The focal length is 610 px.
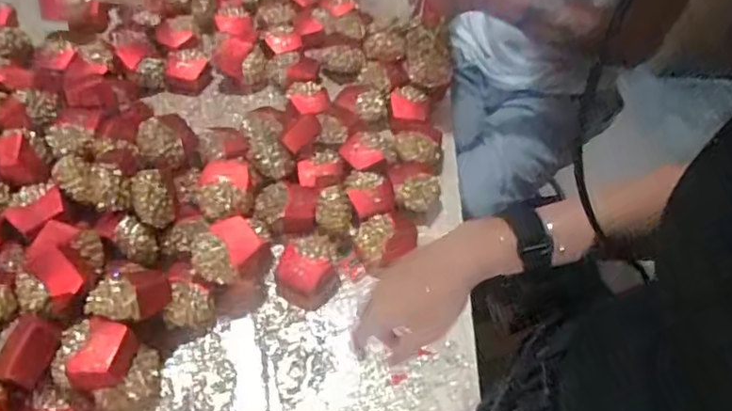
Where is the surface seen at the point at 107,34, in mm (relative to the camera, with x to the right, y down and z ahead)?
(-421, -280, 991)

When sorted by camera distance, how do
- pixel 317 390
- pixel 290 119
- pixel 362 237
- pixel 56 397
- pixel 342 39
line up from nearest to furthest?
1. pixel 56 397
2. pixel 317 390
3. pixel 362 237
4. pixel 290 119
5. pixel 342 39

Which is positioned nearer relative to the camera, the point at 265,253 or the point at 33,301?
the point at 33,301

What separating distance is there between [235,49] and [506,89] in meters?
0.508

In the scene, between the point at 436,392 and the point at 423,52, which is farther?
the point at 423,52

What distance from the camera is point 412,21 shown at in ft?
3.389

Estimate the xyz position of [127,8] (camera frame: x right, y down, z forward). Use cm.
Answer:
(-41.8, -34.6, 106.7)

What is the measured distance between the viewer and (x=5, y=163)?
766 millimetres

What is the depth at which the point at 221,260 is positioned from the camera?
74.6cm

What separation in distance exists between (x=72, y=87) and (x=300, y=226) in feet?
1.289

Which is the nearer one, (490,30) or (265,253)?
(265,253)

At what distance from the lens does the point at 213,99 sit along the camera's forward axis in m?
1.003

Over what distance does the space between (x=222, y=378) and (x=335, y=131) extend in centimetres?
40.9

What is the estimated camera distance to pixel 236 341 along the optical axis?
2.455ft

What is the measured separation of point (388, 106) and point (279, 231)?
0.319m

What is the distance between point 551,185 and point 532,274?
61.5 centimetres

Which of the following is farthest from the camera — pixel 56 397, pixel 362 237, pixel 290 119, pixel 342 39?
pixel 342 39

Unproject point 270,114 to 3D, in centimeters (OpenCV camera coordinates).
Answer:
(-14.4, -13.9, 92.6)

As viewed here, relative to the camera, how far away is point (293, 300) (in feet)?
2.569

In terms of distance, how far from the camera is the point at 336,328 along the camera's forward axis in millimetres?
769

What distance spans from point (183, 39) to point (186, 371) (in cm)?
60.2

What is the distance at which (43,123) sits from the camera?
0.828 m

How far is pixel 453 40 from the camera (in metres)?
1.162
